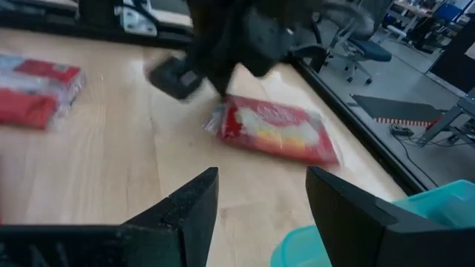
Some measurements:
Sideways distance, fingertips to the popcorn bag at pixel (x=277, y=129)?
36 millimeters right.
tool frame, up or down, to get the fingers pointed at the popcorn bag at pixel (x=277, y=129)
Down.
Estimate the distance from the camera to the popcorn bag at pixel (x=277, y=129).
291 millimeters.
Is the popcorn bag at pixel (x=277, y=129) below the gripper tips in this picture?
No.
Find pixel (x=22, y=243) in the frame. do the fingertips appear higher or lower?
Higher.
